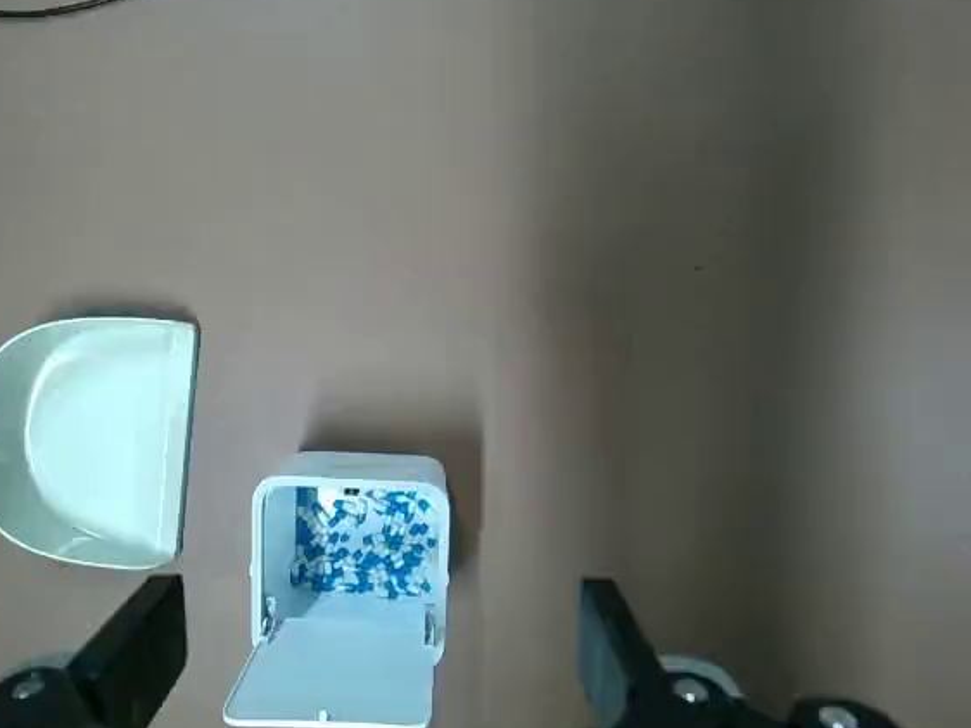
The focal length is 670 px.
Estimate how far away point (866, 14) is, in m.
0.571
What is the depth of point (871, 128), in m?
0.580
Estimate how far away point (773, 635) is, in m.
0.622
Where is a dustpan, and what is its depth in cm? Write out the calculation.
Pixel: (69, 431)
Edge pixels: (17, 541), (36, 328)
Size in pixels = sqrt((36 - 17)**2 + (541 - 328)**2) = 214 px
True size ~ 18.9 cm
Distance = focal length * true size / size in pixels = 670 * 18.9 / 214 = 59.2 cm
